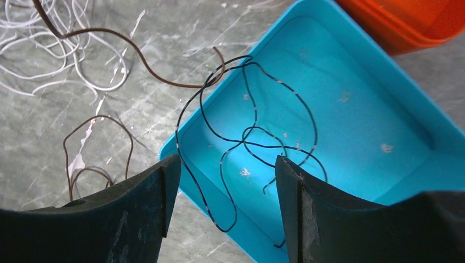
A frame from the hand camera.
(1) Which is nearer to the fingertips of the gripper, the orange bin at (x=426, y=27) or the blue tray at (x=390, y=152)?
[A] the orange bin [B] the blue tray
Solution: [B] the blue tray
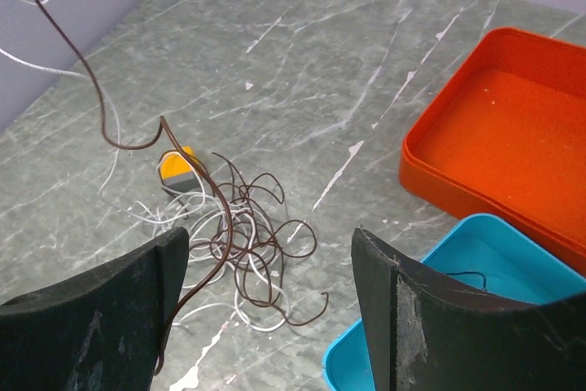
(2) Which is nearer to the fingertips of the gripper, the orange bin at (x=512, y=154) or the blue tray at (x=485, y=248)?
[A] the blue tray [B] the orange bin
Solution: [A] the blue tray
